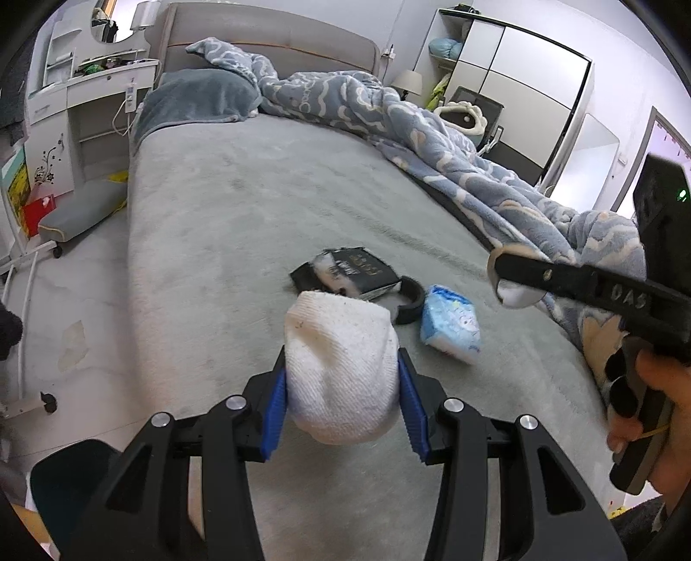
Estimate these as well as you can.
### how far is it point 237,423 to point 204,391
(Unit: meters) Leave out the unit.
0.103

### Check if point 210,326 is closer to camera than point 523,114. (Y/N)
Y.

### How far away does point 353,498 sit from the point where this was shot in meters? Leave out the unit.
0.115

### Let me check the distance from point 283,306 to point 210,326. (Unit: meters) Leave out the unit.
0.060

